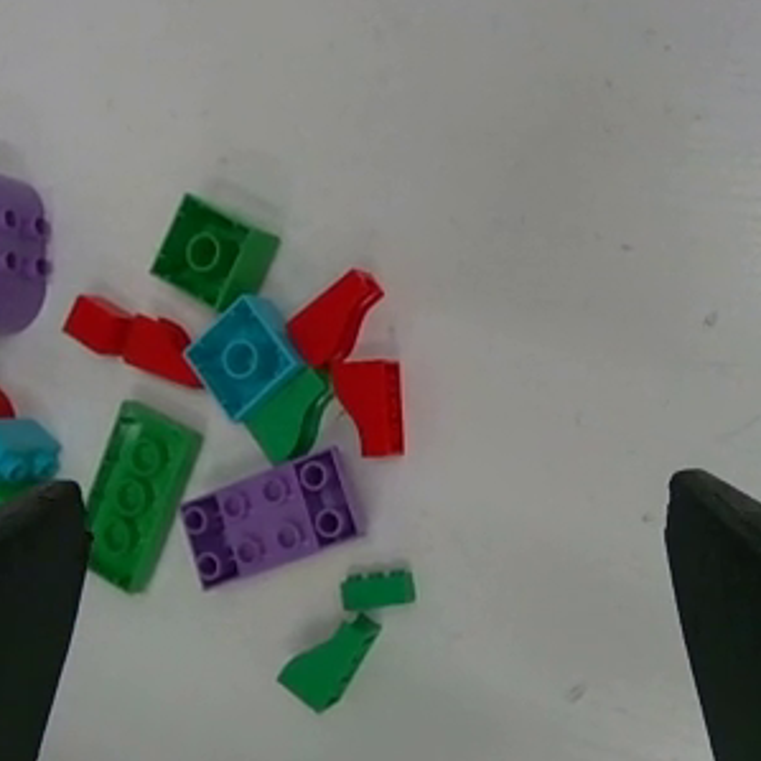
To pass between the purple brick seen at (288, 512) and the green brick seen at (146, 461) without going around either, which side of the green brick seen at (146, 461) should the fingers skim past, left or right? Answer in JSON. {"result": "right"}
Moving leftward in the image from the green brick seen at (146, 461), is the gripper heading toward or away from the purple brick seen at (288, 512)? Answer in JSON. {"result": "away from"}
